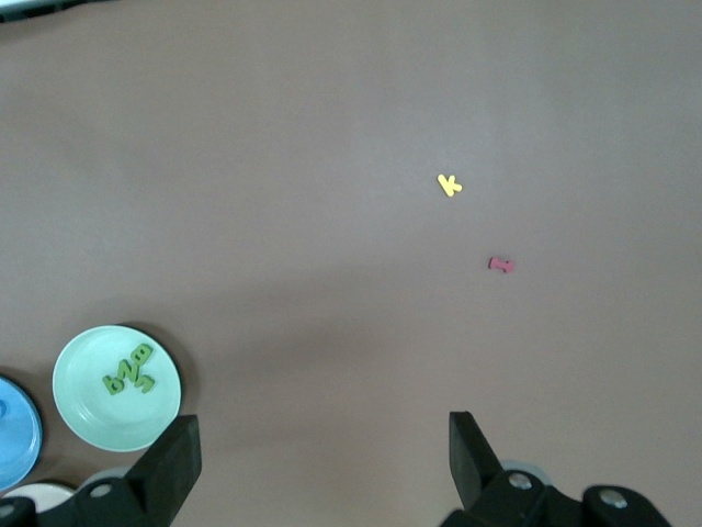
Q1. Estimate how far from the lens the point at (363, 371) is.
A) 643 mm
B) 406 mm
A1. A

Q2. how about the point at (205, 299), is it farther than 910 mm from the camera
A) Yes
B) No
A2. B

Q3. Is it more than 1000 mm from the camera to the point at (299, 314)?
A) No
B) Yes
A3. A

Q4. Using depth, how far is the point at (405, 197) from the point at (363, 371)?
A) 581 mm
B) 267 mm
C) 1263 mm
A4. B

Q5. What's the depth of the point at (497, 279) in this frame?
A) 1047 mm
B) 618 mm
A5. B

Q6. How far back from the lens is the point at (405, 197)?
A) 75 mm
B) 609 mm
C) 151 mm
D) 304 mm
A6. B

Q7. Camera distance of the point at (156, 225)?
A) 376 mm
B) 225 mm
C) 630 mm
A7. C

